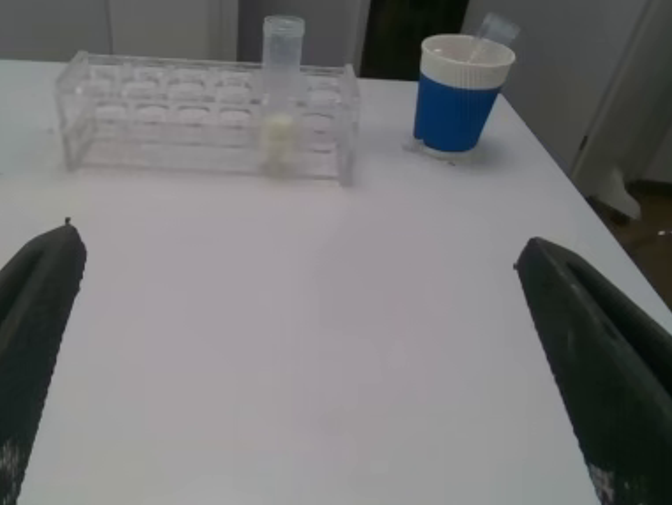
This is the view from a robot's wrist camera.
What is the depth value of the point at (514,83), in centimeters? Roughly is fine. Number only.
161
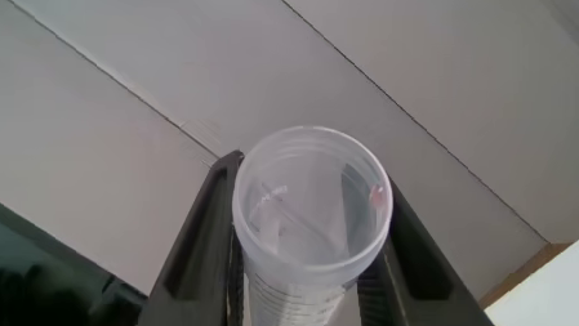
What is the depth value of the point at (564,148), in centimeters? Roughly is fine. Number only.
105
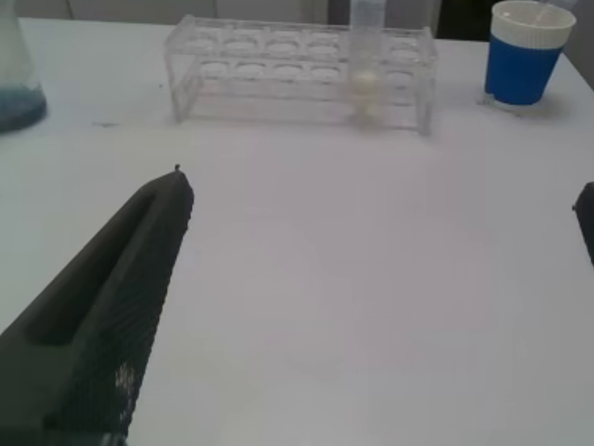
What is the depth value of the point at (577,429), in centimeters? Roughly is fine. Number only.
25
